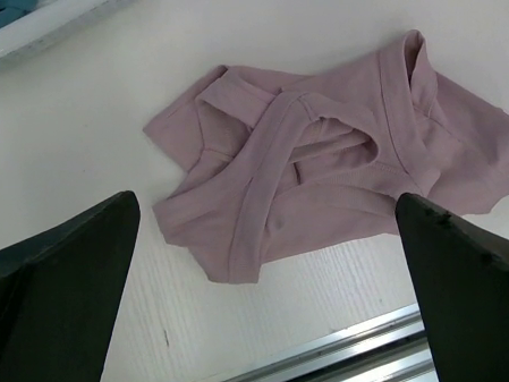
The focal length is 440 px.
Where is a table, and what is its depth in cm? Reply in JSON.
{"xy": [480, 18], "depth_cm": 43.0}
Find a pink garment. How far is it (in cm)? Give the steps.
Position in the image: (344, 153)
Endpoints: (172, 194), (483, 100)
Apparent size = sqrt((483 - 172)^2 + (194 - 100)^2) = 325 px
Physical size: about 28.2 cm
Distance = focal length * physical size / apparent size = 440 * 28.2 / 325 = 38.2 cm
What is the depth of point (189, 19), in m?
0.406
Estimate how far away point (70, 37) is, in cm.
39.5
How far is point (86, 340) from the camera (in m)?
0.106
